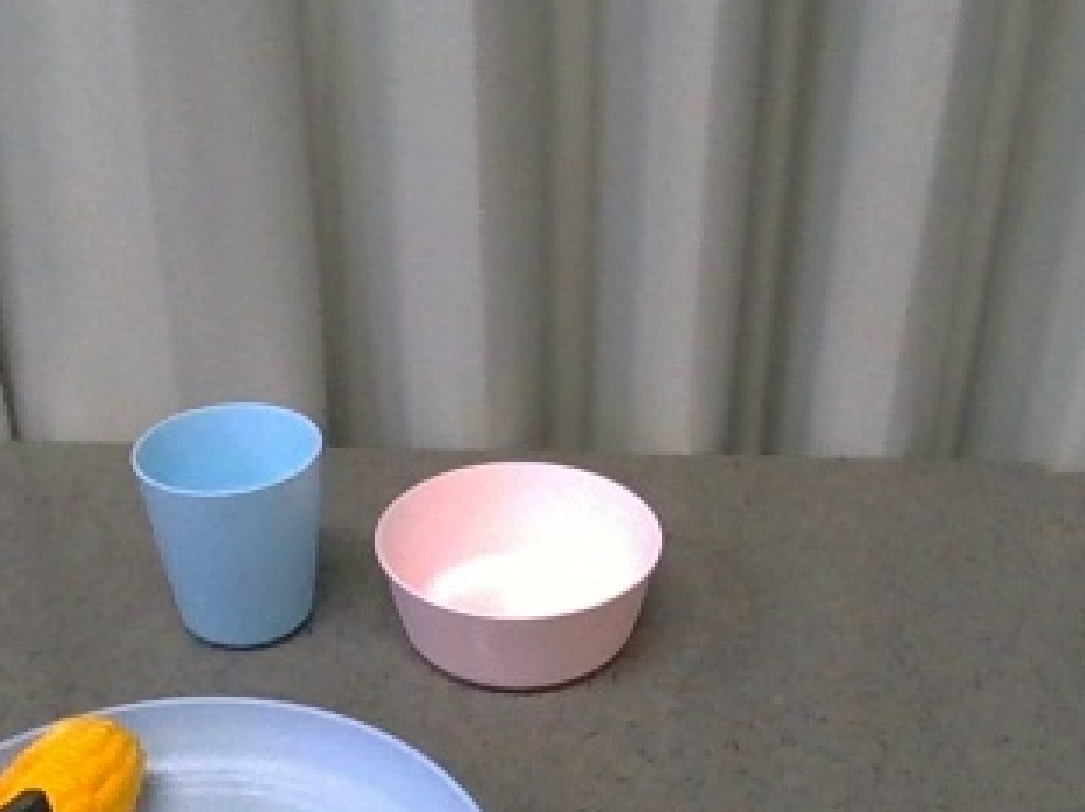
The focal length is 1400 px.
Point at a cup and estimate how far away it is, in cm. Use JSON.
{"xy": [246, 512], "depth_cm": 54.9}
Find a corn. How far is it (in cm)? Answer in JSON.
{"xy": [82, 761], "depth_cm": 46.5}
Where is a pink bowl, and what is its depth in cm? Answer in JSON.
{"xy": [516, 565], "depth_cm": 63.5}
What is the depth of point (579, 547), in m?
0.630
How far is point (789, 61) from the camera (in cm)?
66.1
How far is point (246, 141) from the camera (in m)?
0.664
